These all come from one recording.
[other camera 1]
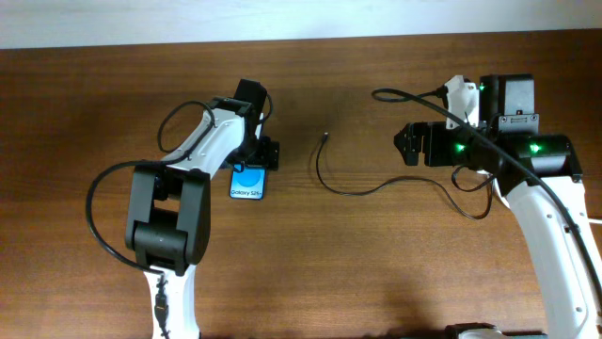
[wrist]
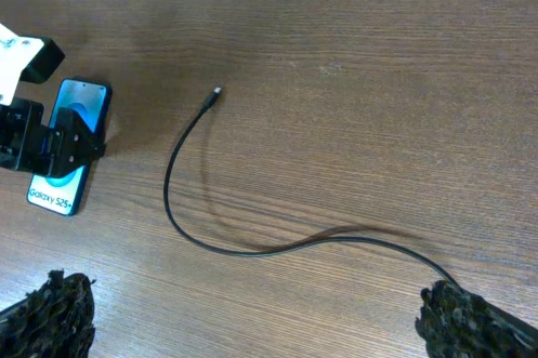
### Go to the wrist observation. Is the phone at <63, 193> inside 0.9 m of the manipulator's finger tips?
Yes.

